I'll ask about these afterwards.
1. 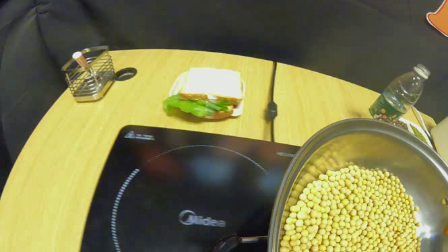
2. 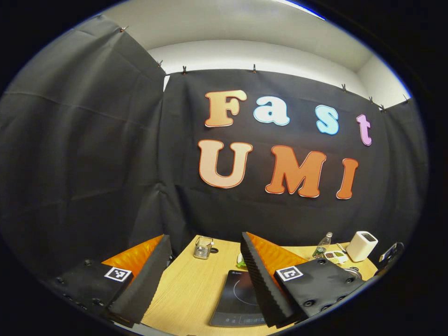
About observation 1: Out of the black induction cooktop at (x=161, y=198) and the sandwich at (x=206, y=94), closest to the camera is the black induction cooktop.
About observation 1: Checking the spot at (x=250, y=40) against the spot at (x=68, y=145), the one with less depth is the spot at (x=68, y=145).
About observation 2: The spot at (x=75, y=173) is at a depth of 34.2cm.
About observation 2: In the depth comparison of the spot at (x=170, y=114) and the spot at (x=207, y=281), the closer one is the spot at (x=207, y=281).
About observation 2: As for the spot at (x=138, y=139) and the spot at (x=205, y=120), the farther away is the spot at (x=205, y=120).
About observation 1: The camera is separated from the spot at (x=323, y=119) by 41.9cm.
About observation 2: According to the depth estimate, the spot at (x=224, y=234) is 89.9cm from the camera.
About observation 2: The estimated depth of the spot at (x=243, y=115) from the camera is 88.6cm.
